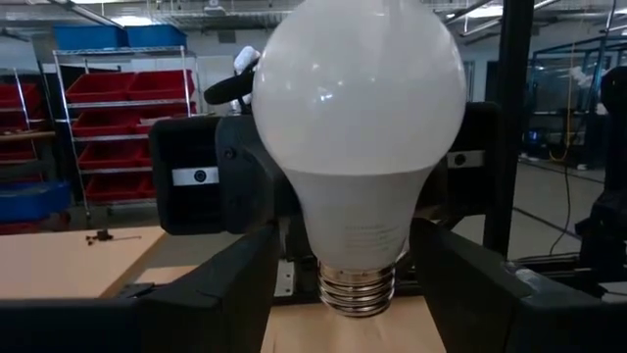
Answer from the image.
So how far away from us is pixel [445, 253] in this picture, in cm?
From the viewpoint of this photo, pixel [445, 253] is 8.2 cm away.
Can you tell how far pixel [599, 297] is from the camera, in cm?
The distance between the lens and pixel [599, 297] is 61.5 cm.
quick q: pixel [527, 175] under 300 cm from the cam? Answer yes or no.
No
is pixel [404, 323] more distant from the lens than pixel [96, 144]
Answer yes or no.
No
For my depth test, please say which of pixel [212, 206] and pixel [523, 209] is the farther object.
Checking pixel [212, 206] against pixel [523, 209], the farther from the camera turns out to be pixel [523, 209].
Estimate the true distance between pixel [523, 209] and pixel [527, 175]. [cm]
Between pixel [523, 209] and pixel [527, 175], the distance is 164.0 cm.
